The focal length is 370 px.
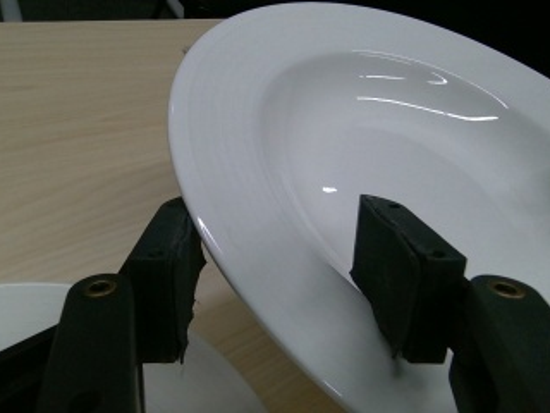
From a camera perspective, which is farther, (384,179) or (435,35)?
(435,35)

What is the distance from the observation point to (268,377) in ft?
0.66

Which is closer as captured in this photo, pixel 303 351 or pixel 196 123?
pixel 303 351

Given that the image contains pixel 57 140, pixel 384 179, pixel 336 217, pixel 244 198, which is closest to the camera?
pixel 244 198

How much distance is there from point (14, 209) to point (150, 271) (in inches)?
7.97

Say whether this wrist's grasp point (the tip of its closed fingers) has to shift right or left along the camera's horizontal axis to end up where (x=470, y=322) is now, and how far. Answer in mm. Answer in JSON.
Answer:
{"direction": "right", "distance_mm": 33}

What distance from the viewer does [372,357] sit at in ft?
0.27

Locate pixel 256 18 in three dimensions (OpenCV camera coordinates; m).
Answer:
(-0.008, -0.083, 0.165)

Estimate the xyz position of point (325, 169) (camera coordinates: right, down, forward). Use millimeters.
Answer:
(21, -16, 162)

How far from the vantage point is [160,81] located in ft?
1.15

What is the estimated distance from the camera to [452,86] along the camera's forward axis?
19.3 cm

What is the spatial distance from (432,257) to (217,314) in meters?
0.17

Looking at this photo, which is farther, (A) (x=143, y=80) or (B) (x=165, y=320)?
(A) (x=143, y=80)

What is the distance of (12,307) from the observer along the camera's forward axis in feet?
0.47

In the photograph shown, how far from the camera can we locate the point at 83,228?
0.23m

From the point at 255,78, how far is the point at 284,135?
0.03 m

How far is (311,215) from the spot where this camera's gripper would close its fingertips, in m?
0.03

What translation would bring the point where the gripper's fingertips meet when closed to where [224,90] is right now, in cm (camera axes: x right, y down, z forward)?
(-1.8, -4.5, 0.6)

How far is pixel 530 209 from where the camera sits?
181 millimetres

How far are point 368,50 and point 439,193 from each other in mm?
75

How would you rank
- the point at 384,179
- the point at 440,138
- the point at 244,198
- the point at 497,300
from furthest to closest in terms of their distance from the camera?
1. the point at 440,138
2. the point at 384,179
3. the point at 244,198
4. the point at 497,300

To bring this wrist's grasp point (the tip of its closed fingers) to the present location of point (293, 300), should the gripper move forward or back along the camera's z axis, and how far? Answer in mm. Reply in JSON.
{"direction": "back", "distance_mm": 28}

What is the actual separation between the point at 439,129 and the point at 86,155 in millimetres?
232

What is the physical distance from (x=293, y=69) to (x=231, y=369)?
0.15 m

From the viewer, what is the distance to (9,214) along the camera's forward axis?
0.709 feet

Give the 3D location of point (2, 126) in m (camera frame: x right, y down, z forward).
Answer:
(-0.200, -0.059, 0.258)

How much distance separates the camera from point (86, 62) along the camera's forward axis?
0.34 m
